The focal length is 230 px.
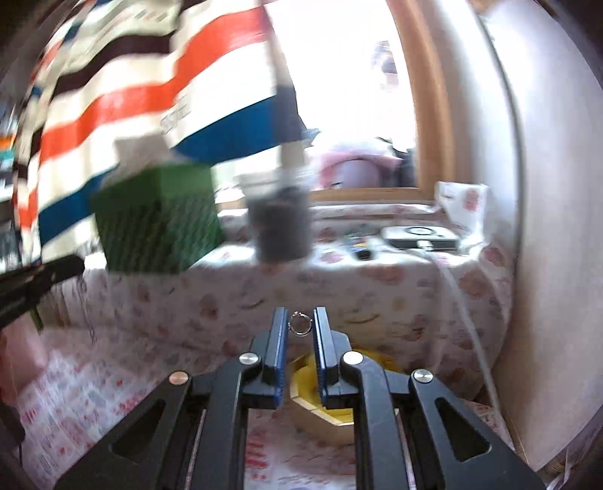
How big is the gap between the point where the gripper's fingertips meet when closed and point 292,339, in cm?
16.6

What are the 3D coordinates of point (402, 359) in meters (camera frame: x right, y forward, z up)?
(0.134, 0.257, -0.136)

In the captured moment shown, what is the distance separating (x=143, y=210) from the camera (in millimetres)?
228

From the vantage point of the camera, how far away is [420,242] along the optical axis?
244mm

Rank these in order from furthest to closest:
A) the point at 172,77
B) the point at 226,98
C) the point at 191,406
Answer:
the point at 172,77
the point at 226,98
the point at 191,406

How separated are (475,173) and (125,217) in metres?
0.501

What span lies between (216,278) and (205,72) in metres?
0.271

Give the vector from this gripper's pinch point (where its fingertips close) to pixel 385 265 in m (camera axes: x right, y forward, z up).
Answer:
(0.087, 0.097, 0.025)

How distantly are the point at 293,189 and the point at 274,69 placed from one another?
0.136 m

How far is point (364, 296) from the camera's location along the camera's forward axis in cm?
23.3

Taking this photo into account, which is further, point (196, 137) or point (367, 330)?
point (196, 137)

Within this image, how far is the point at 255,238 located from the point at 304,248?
0.059m

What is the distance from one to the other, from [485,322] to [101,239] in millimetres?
565

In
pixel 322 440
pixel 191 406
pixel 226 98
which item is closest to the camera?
pixel 191 406

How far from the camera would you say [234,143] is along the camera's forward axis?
276 mm

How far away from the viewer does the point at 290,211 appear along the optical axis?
0.250 meters

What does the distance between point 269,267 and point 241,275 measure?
0.121ft

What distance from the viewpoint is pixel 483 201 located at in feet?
0.680

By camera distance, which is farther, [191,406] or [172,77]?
[172,77]

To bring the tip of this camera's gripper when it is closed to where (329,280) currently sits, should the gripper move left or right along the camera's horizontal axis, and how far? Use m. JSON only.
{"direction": "right", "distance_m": 0.029}

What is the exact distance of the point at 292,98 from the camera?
0.201 meters

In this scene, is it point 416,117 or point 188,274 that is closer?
point 188,274

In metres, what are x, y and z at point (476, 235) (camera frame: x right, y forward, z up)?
(0.217, 0.223, 0.024)

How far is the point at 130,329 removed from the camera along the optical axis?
0.350 meters

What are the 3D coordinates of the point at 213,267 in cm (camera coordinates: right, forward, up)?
(-10.5, 26.8, -1.6)

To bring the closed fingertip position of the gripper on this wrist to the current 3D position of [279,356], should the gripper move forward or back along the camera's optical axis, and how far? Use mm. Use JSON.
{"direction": "back", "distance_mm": 48}

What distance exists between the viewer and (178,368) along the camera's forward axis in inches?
10.90
